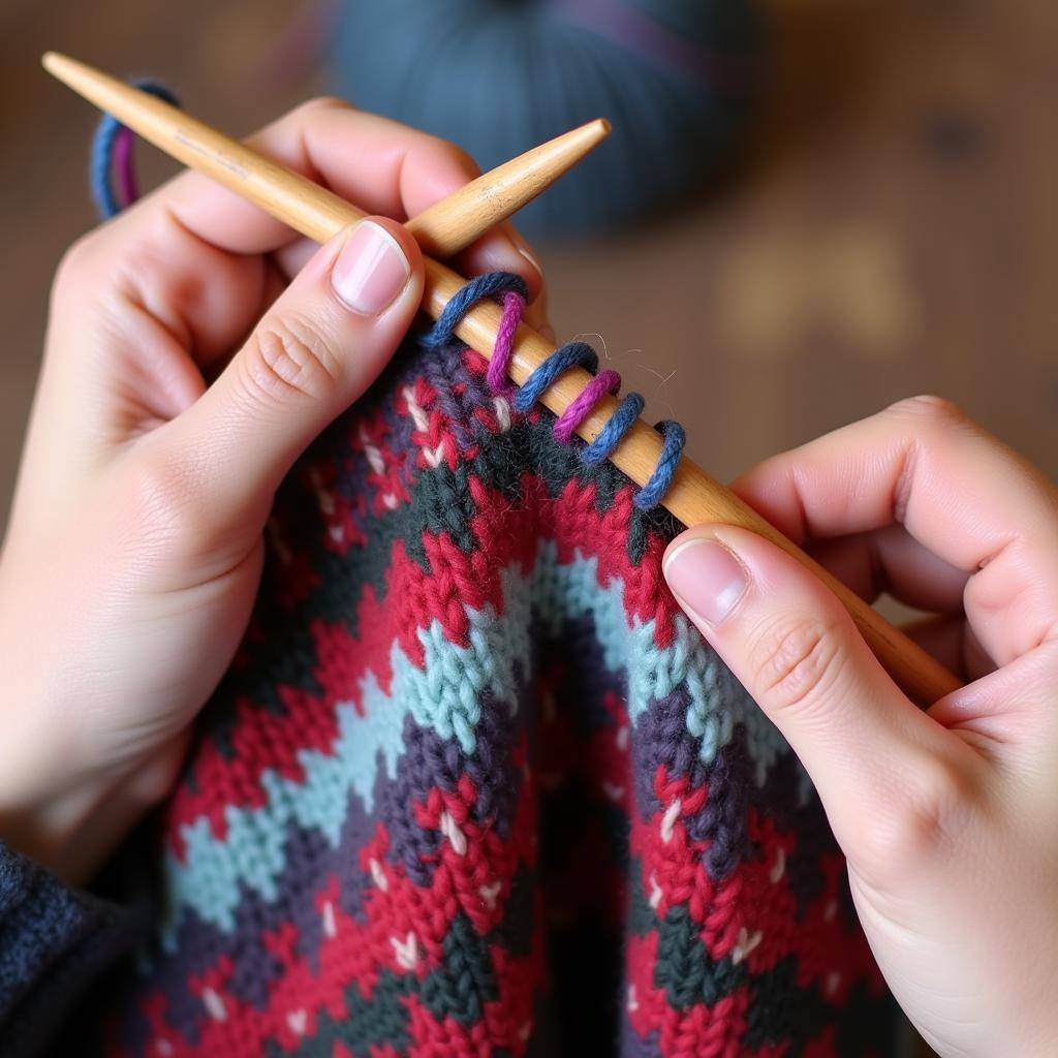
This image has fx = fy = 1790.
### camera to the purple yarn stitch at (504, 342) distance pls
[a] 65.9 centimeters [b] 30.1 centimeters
[b] 30.1 centimeters

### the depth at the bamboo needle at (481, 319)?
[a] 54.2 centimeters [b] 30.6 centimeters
[b] 30.6 centimeters

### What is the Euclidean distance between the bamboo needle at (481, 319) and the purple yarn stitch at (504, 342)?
0.8 centimeters

